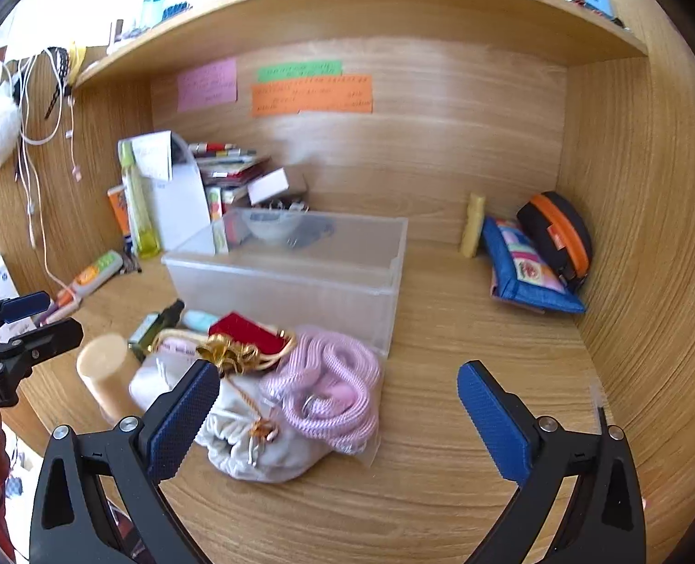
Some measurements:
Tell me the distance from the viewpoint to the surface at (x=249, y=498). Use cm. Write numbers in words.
Fourteen centimetres.
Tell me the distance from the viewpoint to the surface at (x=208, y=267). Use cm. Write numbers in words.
Twenty-five centimetres.
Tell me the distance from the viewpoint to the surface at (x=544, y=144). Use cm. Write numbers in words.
Thirty-three centimetres.
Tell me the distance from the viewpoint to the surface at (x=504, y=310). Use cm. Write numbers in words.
Thirty-two centimetres.
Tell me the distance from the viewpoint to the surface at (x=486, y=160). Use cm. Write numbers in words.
Thirty-eight centimetres.
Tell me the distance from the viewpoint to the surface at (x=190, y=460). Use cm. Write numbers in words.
Sixteen centimetres.
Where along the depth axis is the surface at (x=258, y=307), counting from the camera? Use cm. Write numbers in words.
Twenty-seven centimetres.
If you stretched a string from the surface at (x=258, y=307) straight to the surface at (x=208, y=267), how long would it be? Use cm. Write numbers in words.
Six centimetres.
